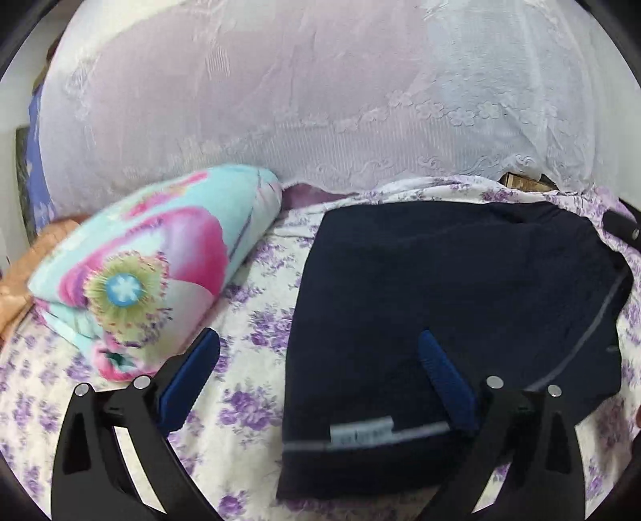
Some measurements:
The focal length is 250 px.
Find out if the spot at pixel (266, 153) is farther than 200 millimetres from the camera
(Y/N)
Y
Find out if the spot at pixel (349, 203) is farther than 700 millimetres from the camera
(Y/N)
N
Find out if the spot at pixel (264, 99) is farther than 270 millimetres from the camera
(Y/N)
Y
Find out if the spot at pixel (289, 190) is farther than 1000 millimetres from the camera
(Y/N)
N
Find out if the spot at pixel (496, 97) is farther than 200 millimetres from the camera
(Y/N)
Y
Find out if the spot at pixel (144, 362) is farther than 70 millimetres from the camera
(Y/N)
Y
